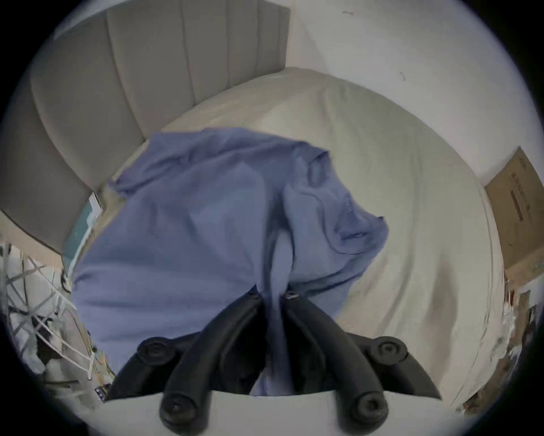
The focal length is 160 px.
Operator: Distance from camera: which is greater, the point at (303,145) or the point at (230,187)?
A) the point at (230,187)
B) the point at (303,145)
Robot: B
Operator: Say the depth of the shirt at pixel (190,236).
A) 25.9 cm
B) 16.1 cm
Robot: B
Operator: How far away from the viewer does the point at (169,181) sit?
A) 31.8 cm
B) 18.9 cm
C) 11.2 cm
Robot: B
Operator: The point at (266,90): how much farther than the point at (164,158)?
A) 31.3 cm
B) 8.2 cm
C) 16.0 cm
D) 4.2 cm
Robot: C
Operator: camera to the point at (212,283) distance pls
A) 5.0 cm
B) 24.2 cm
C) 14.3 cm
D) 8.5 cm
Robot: C
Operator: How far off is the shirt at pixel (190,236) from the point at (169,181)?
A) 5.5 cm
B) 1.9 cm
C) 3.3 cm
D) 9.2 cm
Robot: D
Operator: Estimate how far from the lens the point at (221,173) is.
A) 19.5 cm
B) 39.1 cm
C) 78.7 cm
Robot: A
